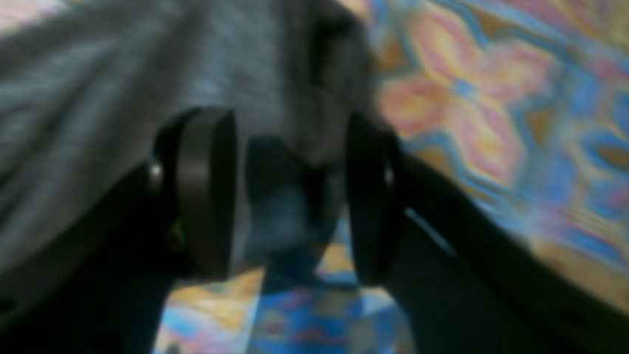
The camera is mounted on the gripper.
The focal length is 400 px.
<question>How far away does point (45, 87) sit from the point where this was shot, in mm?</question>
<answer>159 millimetres</answer>
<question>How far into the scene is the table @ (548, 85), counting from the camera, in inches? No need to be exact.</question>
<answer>7 inches</answer>
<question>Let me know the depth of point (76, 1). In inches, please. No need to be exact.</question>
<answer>7 inches</answer>
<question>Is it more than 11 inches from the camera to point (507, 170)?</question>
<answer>No</answer>
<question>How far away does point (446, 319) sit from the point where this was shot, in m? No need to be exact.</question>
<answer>0.08 metres</answer>
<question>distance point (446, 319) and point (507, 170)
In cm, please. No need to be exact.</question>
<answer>12 centimetres</answer>
